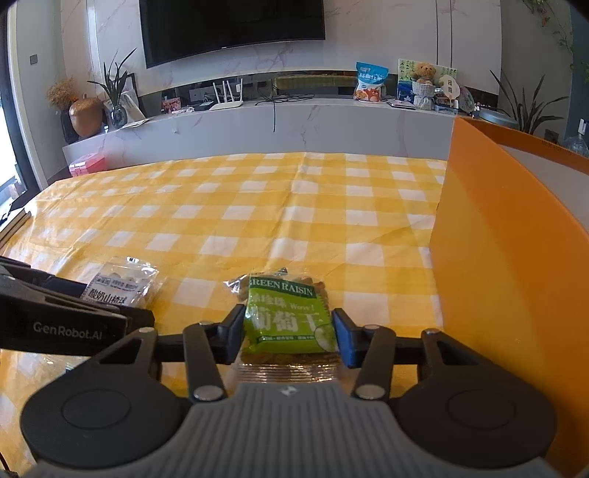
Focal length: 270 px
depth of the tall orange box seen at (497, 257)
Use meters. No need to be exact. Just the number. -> 0.10
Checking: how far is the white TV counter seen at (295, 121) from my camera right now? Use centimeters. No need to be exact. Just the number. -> 140
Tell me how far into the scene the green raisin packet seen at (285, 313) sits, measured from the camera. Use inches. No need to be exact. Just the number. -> 5
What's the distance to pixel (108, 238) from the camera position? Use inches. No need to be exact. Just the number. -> 10
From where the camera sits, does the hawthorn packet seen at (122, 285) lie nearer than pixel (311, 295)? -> No.
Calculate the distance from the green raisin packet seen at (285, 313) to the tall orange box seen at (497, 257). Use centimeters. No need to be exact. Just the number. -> 10
